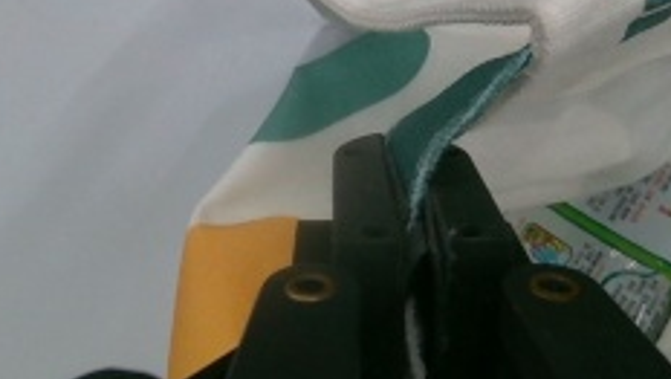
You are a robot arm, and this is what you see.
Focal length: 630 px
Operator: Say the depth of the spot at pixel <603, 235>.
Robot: 24 cm
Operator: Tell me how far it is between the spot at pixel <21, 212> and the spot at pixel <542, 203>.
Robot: 21 cm
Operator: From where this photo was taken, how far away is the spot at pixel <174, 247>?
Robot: 25 cm
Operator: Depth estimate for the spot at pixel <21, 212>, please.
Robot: 25 cm
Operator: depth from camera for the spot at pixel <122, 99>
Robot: 27 cm
